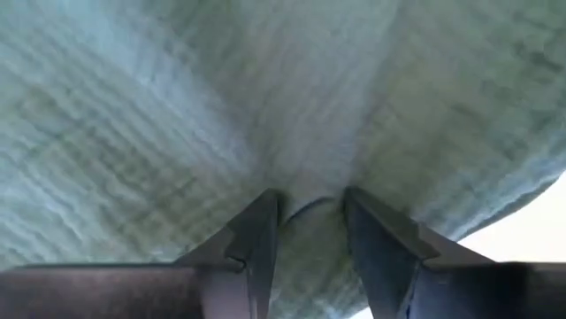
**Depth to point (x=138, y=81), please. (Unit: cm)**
roughly 9.6 cm

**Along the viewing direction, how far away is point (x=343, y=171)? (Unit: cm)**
roughly 10.1 cm

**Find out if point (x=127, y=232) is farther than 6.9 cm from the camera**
yes

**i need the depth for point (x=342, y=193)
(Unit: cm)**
roughly 10.2 cm

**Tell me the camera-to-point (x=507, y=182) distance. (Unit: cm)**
roughly 10.0 cm

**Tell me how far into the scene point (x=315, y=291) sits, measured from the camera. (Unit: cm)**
roughly 10.5 cm

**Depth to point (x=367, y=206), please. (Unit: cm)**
roughly 8.8 cm

